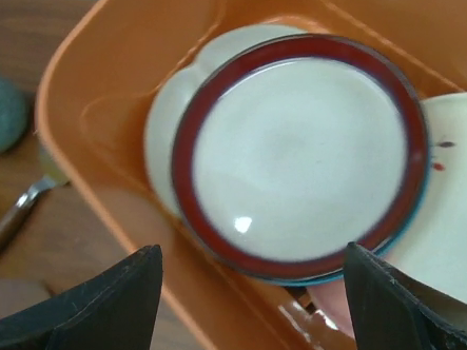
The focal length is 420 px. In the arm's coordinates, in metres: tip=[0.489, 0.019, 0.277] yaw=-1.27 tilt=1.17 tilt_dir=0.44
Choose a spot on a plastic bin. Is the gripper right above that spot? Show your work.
Plastic bin: pixel (461, 31)
Where the gripper would land: (326, 289)
Offset right in the image ≈ 0.108 m
Offset up in the image ≈ 0.170 m
Image right, in the arm's axes = (cos(yaw), sin(yaw)) = (cos(-1.27), sin(-1.27)) = (0.296, -0.955)
Image up, in the arm's axes = (-sin(yaw), cos(yaw)) = (0.955, 0.296)
Move = offset right × image right + offset up × image up = 0.108 × (0.296, -0.955) + 0.170 × (0.955, 0.296) = (0.194, -0.053) m
Target = tip + move = (0.489, 0.019) + (0.194, -0.053) = (0.683, -0.034) m
Length of the move = √(0.194² + (-0.053)²) = 0.201 m
Lined up (within 0.02 m)? 0.201 ≥ 0.02, so no
